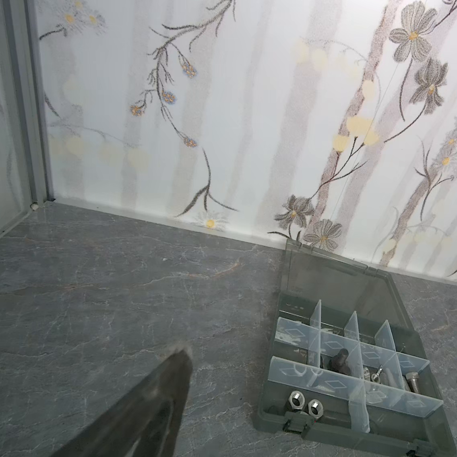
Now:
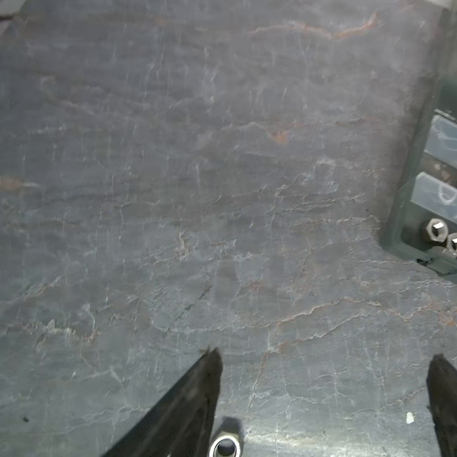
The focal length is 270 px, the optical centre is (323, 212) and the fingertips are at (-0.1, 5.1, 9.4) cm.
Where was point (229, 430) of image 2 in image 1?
out of view
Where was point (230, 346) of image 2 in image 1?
out of view
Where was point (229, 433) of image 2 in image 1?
out of view
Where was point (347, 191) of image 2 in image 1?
[224, 387]
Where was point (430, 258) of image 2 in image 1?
[287, 420]
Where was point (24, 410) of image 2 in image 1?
out of view
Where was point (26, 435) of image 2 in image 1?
out of view
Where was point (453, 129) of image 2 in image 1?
[291, 323]
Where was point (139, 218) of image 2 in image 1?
out of view
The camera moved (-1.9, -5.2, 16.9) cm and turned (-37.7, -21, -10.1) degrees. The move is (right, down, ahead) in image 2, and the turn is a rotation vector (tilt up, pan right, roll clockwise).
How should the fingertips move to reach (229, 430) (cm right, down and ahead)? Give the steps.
Same point in image 1: out of view, so can't triangulate
Estimated depth ≈ 22.1 cm
Right of the camera ≈ -7.8 cm
Down from the camera ≈ 16.7 cm
Offset = (right, down, depth) - fingertips = (-7.8, 16.7, 22.1) - (-0.1, 5.1, 9.4) = (-7.7, 11.6, 12.7) cm
Between the fingers? no
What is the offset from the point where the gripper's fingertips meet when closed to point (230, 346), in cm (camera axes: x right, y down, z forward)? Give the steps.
Same point in image 1: out of view, so can't triangulate
Estimated depth ≈ 23.6 cm
Right of the camera ≈ -8.2 cm
Down from the camera ≈ 11.0 cm
Offset = (right, down, depth) - fingertips = (-8.2, 11.0, 23.6) - (-0.1, 5.1, 9.4) = (-8.1, 5.9, 14.2) cm
Between the fingers? no
